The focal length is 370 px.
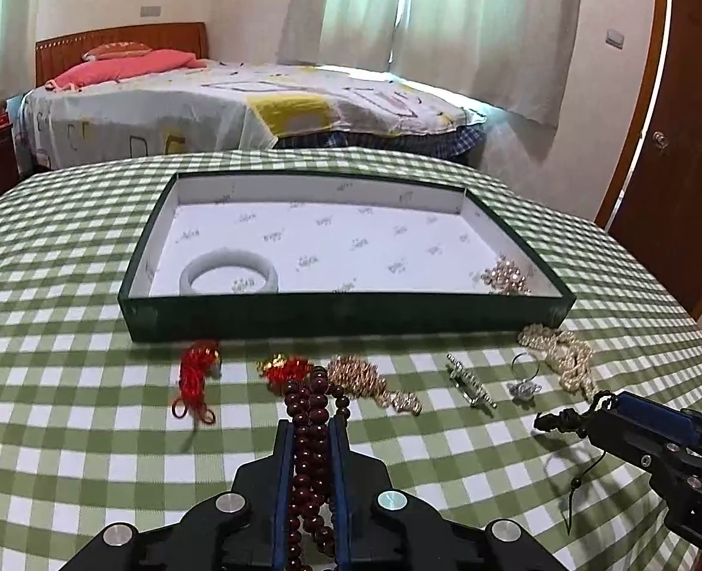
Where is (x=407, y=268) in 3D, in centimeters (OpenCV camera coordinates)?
(4.8, -1.5, 30.9)

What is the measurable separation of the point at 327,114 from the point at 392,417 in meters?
0.721

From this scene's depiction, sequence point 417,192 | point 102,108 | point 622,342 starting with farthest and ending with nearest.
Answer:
point 102,108, point 417,192, point 622,342

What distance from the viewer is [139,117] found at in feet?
2.456

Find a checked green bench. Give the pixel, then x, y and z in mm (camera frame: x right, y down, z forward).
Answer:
(7, 418), at (-189, 66, 126)

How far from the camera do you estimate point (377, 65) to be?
1.742m

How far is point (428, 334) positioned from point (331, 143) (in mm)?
653

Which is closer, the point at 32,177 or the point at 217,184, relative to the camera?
the point at 217,184

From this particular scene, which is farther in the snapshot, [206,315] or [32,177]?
[32,177]

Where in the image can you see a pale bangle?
(228,277)

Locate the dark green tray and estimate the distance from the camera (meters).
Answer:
[344, 316], 0.217 meters

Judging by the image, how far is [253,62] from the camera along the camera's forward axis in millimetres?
2198

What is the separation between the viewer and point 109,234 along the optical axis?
0.945ft

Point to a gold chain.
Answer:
[368,382]

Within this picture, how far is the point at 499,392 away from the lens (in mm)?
213

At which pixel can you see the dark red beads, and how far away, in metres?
[311, 448], 0.106 metres

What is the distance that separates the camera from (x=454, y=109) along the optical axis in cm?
145.9

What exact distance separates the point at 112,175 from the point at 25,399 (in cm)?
36.8

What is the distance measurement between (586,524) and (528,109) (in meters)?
1.764

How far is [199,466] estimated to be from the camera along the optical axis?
0.465 feet

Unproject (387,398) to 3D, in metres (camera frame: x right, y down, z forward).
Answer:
(0.021, 0.061, 0.194)

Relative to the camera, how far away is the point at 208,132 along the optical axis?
0.654 metres
